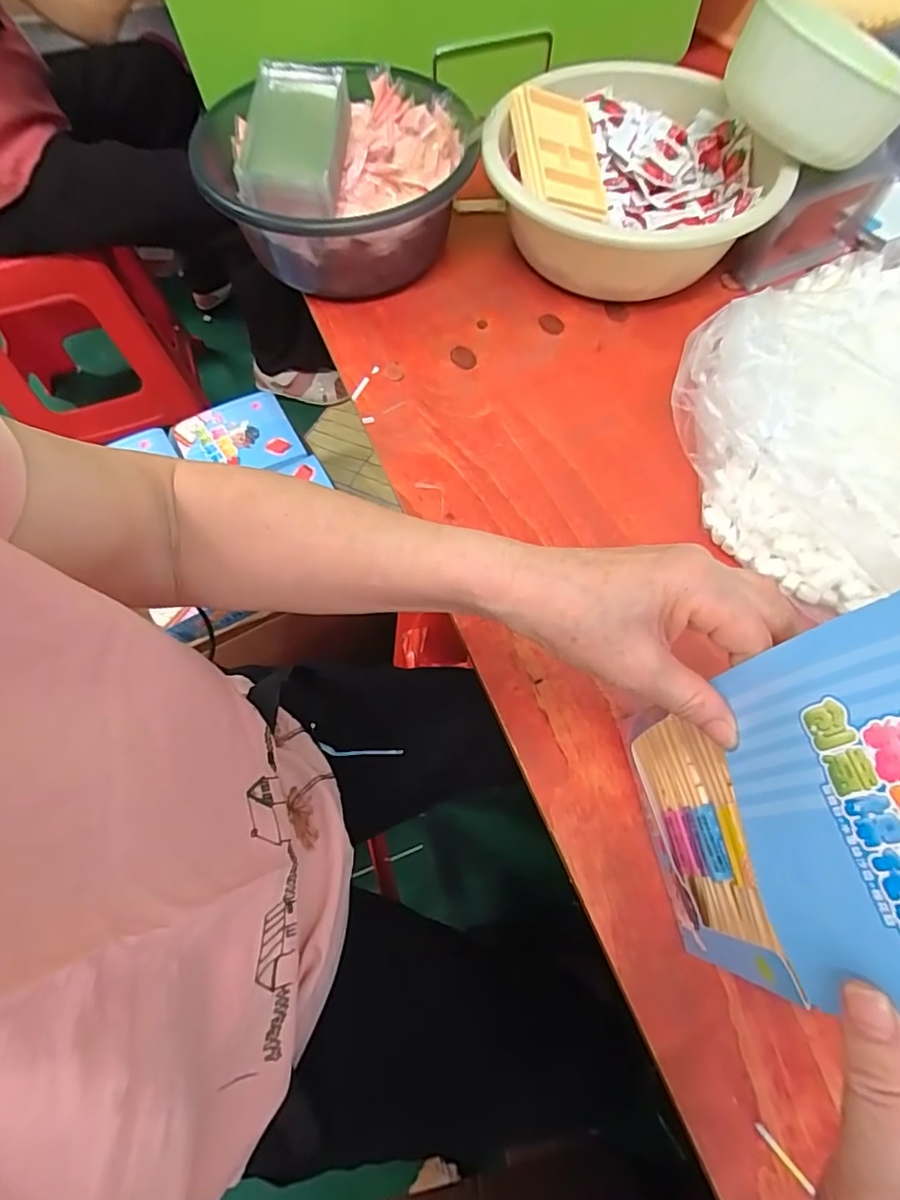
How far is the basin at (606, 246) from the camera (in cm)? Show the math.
Endpoints: (483, 168), (799, 168)
Actual span ~ 31.7 cm
Span in the image = 799 - 483 = 316 px
Focal length ~ 550 px
Depth = focal length * actual span / span in the image = 550 * 31.7 / 316 = 55.2 cm
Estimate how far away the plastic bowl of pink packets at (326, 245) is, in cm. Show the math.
Endpoints: (189, 159), (479, 159)
Actual span ~ 29.3 cm
Span in the image = 479 - 189 = 290 px
Depth = focal length * actual span / span in the image = 550 * 29.3 / 290 = 55.6 cm
